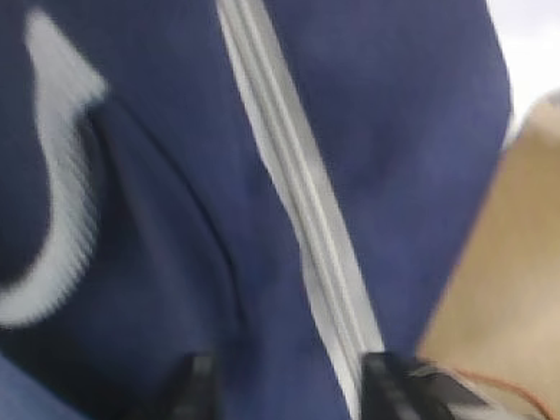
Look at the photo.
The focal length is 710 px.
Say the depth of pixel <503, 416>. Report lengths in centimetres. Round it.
Maybe 97 centimetres.
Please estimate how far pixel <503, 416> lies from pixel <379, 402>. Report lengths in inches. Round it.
Looks like 37 inches.
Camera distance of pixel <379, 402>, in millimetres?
It's roughly 101 millimetres from the lens.
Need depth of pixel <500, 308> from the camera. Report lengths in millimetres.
That's 1240 millimetres.
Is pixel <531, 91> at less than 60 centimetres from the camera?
Yes.
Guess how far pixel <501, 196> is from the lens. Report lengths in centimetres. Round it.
Maybe 131 centimetres.
